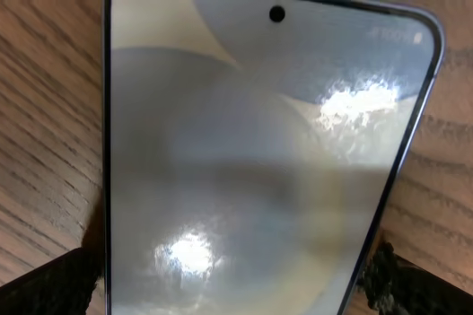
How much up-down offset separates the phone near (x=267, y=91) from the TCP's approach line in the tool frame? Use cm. Shift 5.5 cm up to line up.
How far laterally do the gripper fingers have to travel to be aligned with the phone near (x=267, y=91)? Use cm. From here, 0.9 cm right.
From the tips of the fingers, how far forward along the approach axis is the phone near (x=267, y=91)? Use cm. 0.5 cm or so.
